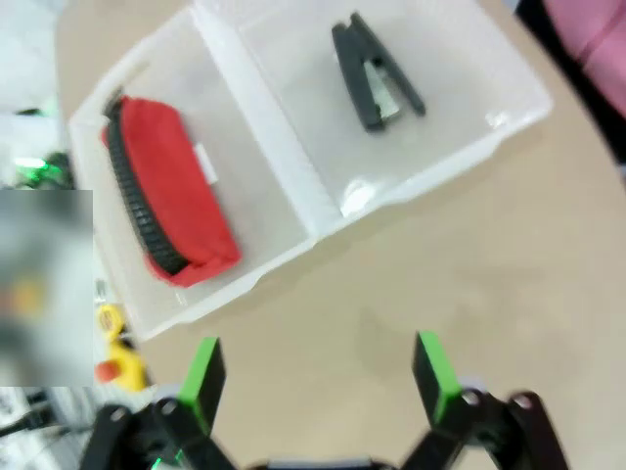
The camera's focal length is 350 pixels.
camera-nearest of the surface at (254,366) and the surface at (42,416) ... The surface at (254,366).
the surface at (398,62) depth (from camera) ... 0.31 meters.
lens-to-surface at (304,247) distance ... 0.27 meters.
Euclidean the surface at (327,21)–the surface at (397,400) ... 0.40 meters.
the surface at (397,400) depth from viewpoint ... 0.32 meters.
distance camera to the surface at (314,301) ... 0.35 meters.
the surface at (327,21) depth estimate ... 0.33 meters.
